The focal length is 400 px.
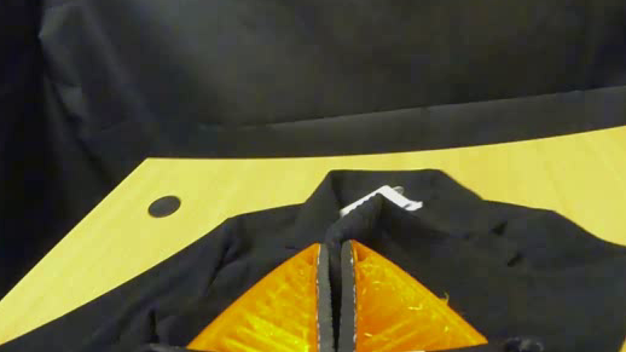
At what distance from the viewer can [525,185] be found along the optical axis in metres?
0.420

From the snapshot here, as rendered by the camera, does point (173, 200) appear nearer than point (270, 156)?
Yes

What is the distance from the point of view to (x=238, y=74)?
72.1 cm

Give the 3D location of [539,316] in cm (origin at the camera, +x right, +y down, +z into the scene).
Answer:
(17.0, 13.1, 25.3)

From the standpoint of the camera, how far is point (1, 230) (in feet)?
2.183

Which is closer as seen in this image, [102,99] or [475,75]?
[475,75]

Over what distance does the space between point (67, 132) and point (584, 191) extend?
1.033 metres

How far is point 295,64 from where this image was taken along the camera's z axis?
68.9 cm

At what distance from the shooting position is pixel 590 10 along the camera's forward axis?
1.657 ft

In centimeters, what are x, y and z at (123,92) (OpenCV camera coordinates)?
(-42.7, -19.8, 80.4)

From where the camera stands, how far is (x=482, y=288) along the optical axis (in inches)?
11.73

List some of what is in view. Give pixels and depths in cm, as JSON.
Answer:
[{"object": "black garment", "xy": [515, 267], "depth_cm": 30.9}, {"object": "black booth wall", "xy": [406, 38], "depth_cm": 61.8}]

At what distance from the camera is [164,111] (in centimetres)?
81.2

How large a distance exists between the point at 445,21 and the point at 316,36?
22.5 centimetres

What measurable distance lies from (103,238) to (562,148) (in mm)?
628

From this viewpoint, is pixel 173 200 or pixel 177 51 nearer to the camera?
pixel 173 200

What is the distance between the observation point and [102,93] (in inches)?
32.25

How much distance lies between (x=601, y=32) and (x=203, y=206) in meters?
0.729
